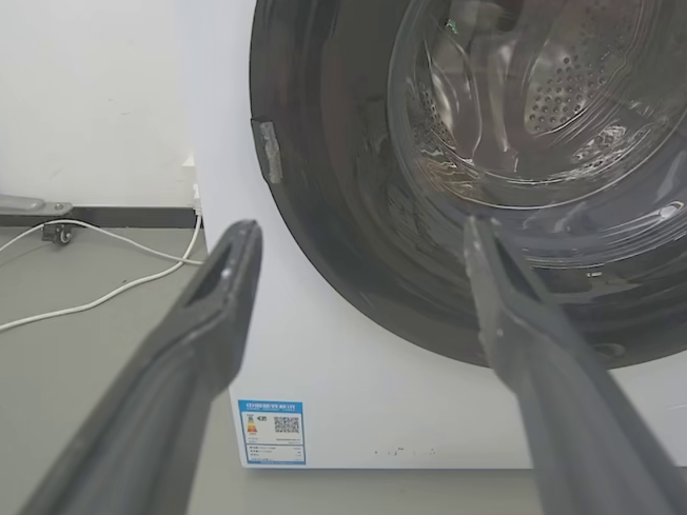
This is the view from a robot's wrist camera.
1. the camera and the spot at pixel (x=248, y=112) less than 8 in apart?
no
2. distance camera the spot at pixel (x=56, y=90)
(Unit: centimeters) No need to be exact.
99
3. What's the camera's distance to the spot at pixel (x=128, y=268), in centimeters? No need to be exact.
107
